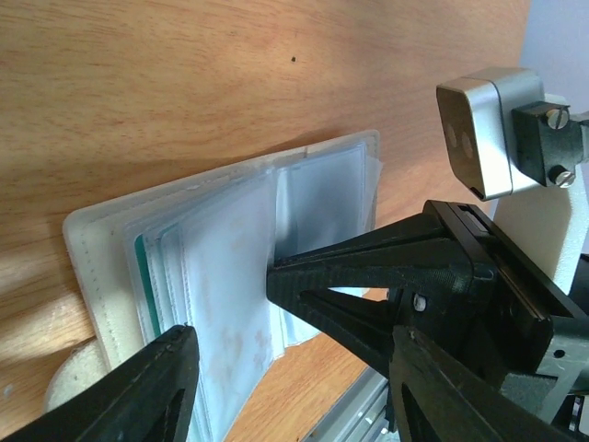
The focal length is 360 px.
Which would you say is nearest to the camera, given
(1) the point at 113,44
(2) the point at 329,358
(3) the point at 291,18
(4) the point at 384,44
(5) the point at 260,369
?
(1) the point at 113,44

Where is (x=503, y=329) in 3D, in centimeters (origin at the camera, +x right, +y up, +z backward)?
(7.4, -3.8, -12.4)

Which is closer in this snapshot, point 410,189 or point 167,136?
point 167,136

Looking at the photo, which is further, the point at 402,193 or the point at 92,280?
the point at 402,193

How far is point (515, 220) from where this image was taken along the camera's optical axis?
146 millimetres

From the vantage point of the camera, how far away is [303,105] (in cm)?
16.3

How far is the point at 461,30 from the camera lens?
302 millimetres

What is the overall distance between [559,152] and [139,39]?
0.13m

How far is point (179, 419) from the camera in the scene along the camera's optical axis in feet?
0.28

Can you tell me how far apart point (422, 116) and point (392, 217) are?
0.269 feet

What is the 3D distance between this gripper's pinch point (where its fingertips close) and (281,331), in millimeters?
88

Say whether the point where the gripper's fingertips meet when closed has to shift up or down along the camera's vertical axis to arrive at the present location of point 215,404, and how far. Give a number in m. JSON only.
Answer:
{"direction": "down", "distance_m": 0.041}

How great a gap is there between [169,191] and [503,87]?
4.45 inches

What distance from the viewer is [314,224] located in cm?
17.8

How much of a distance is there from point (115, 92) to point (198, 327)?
8.1cm

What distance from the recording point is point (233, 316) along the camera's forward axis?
14.3 centimetres

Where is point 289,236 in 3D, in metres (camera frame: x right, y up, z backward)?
(-0.001, -0.008, -0.166)

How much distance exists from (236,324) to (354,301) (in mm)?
58

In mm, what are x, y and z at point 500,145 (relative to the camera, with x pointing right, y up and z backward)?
(70, 24, -120)

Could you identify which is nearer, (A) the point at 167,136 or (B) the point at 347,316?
(A) the point at 167,136

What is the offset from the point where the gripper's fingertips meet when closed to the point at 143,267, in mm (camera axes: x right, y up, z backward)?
(-46, 19, -15)

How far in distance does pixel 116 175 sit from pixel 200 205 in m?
0.03

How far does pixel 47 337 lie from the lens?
0.327 feet

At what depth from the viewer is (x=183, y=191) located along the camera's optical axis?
12.3cm

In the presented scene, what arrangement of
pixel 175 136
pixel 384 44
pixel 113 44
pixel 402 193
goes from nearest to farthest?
pixel 113 44 < pixel 175 136 < pixel 384 44 < pixel 402 193

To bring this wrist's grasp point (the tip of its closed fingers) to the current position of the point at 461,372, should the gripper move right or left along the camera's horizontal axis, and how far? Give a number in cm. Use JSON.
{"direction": "right", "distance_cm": 3.1}

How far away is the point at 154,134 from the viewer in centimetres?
11.1
